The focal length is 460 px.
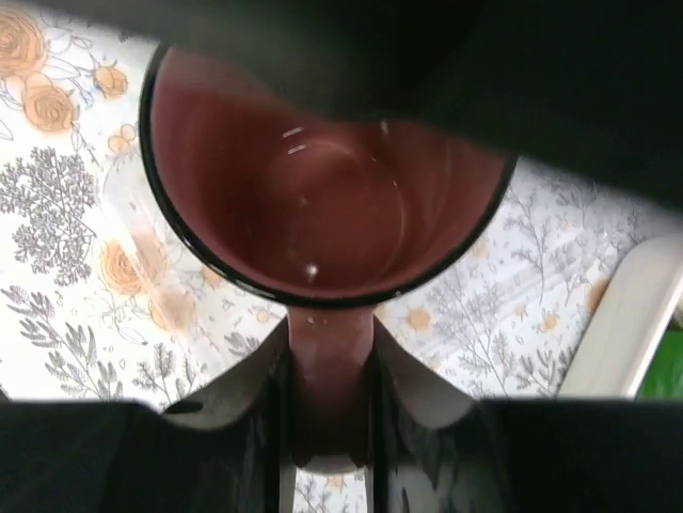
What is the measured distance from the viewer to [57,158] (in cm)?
28.0

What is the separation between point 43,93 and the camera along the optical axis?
0.272 m

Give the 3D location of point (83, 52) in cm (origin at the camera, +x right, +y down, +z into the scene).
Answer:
(-15.7, -12.4, 27.6)

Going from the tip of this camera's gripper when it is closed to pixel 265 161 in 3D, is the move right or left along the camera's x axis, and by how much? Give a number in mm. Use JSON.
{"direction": "left", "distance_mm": 22}

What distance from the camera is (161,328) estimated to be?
31.7cm

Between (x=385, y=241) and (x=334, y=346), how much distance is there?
0.055 m

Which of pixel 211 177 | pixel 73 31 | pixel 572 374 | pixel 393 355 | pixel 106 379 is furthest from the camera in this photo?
pixel 572 374

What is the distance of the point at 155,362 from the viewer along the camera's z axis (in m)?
0.319

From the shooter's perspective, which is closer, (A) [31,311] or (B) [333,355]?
(B) [333,355]

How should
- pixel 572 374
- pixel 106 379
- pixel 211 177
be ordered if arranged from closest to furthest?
pixel 211 177
pixel 106 379
pixel 572 374

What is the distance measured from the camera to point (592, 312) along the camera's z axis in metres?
0.463

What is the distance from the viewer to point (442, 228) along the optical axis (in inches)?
5.01

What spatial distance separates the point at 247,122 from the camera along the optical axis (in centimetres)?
13.2

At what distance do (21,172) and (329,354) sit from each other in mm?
265

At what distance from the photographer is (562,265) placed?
440 millimetres

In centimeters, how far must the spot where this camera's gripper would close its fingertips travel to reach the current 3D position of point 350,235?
2.9

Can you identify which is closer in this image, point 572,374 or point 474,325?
point 474,325

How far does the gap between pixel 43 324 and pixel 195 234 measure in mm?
255

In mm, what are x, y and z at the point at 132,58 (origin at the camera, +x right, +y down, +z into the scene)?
(-131, -124, 286)

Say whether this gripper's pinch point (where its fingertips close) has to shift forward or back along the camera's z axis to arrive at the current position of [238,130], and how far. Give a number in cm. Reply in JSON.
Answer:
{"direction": "back", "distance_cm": 1.9}

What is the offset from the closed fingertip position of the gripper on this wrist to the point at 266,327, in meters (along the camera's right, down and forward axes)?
(-0.053, 0.033, 0.195)

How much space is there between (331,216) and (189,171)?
0.060 metres

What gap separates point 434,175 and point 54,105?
251 mm

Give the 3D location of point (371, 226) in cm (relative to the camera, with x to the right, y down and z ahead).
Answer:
(1.0, -1.0, 15.7)

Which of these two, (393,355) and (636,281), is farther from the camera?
(636,281)

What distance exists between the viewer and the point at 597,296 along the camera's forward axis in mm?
463

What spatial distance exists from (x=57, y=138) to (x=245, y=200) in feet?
0.651
